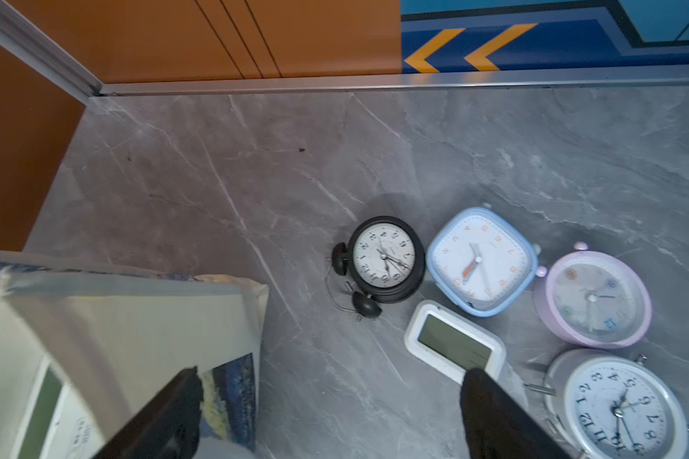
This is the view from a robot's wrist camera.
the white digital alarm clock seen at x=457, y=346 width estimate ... 0.053 m
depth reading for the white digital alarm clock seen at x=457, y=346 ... 0.318 m
